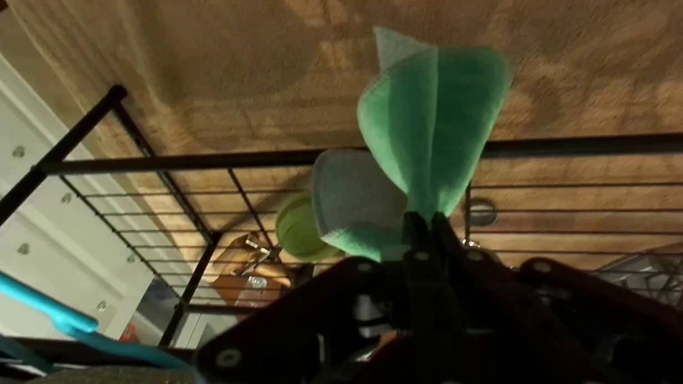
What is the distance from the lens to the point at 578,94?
393 mm

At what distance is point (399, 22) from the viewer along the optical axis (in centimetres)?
37.6

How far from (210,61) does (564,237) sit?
0.496 meters

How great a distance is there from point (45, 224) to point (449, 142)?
1.980 metres

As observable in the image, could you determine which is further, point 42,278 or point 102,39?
point 42,278

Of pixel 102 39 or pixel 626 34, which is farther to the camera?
pixel 102 39

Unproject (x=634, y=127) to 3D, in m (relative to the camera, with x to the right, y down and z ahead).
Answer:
(0.299, -0.066, 0.409)

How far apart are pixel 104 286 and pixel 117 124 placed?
1694mm

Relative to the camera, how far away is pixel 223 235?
2.271 feet

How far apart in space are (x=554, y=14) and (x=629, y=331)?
1.081 feet

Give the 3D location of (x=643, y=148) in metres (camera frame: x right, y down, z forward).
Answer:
(0.202, -0.029, 0.268)

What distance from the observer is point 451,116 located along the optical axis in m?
0.161

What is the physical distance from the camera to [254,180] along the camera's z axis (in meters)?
0.576

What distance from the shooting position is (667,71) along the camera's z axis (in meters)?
0.364

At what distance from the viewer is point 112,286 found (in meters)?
1.949

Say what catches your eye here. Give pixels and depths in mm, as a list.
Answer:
- towel [435,122]: 159 mm

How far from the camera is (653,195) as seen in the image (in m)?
0.464

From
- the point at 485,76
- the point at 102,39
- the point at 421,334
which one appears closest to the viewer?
the point at 421,334
